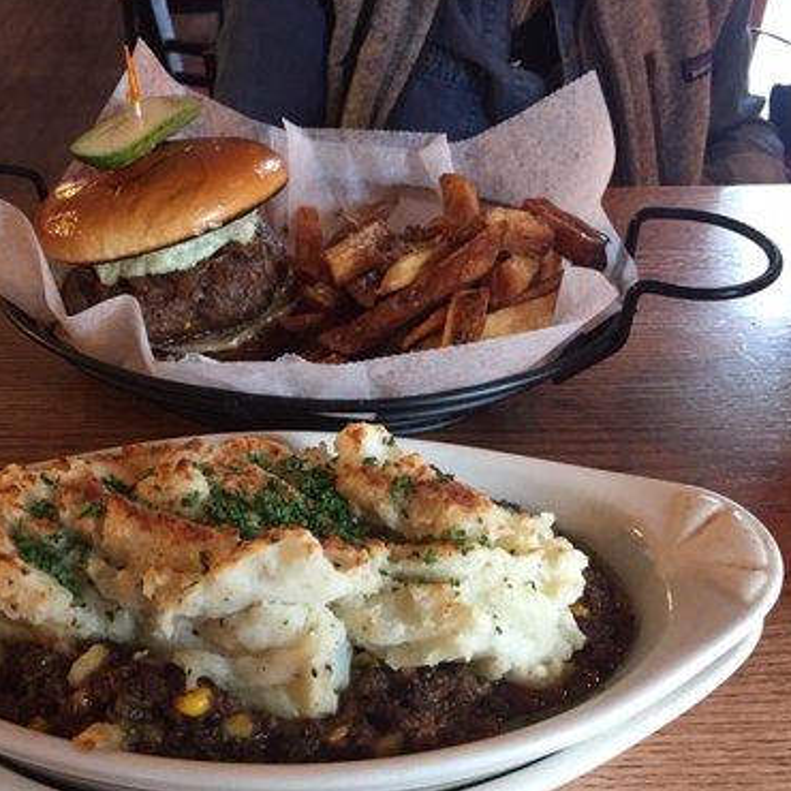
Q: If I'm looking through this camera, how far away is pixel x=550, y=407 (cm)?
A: 65.1 cm
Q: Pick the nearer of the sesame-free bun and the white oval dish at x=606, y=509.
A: the white oval dish
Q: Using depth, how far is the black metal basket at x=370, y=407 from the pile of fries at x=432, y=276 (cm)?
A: 8.6 cm
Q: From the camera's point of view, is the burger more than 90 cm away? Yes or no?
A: no
